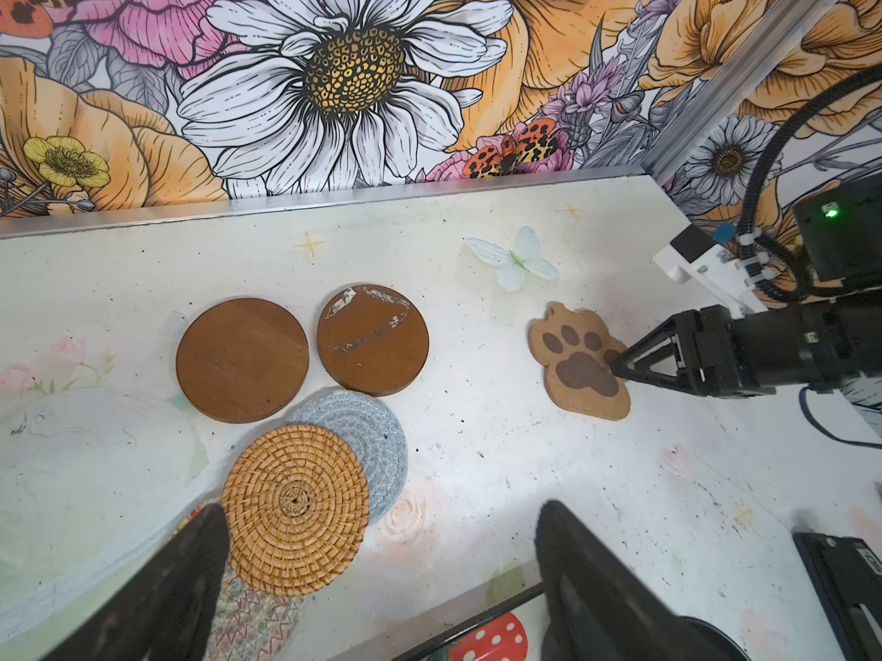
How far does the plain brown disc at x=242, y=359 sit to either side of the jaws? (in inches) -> From here, 4.8 inches to the left.
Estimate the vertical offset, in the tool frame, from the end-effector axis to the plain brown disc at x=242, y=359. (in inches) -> In gripper coordinates, the vertical correction needed to align with the plain brown disc at x=242, y=359 is 3.8 inches down.
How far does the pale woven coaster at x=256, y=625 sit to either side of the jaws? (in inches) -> From here, 3.3 inches to the left.
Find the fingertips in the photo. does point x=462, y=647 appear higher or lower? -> Point x=462, y=647 is lower in the photo.
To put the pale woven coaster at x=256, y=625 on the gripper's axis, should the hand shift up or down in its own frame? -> It's down in the gripper's frame.
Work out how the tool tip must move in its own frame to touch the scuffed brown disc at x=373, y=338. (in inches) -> Go 0.3 inches to the left, 3.9 inches down and 10.1 inches forward.
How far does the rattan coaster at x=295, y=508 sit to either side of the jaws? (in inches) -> From here, 2.5 inches to the left.
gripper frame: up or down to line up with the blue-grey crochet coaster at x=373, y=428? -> Move the gripper down.
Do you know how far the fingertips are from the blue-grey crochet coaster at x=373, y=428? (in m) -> 0.238 meters, roughly.
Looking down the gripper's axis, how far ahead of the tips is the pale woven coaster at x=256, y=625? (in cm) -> Close to 7.7 centimeters.
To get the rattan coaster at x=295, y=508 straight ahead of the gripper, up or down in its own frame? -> In the gripper's own frame, the vertical direction toward the rattan coaster at x=295, y=508 is down.
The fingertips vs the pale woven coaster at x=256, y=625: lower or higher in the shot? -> In the shot, the fingertips appear higher than the pale woven coaster at x=256, y=625.
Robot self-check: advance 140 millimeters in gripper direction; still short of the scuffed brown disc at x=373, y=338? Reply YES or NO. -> YES.
